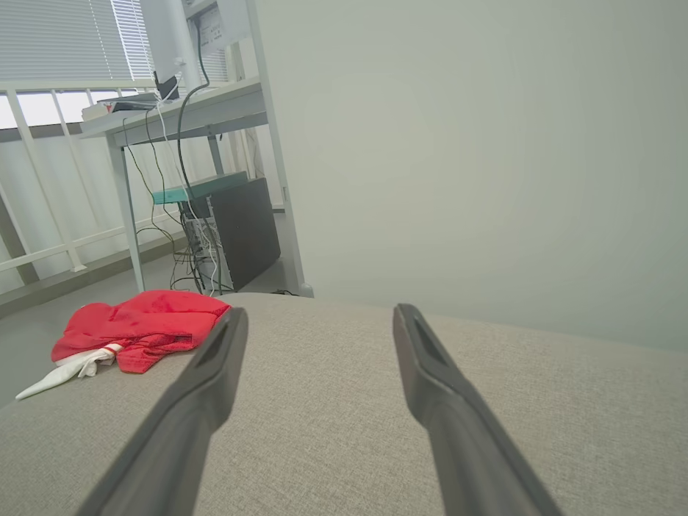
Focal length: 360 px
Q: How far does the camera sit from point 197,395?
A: 7.2 cm.
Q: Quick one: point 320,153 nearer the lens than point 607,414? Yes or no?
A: No.
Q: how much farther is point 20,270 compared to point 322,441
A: 173.7 cm.
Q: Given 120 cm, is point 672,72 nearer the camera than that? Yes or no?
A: Yes.
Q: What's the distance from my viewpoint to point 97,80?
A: 227.8 cm.
